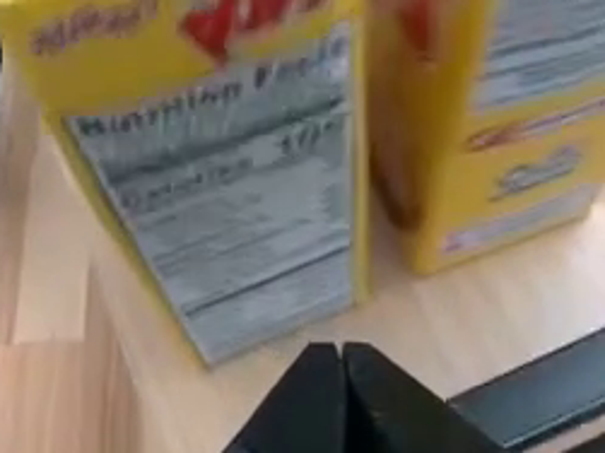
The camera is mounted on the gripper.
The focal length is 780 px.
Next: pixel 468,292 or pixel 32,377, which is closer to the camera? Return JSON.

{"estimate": "pixel 468,292"}

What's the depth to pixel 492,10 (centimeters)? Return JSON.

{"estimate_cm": 9.8}

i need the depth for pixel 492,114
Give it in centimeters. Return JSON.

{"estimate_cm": 12.3}

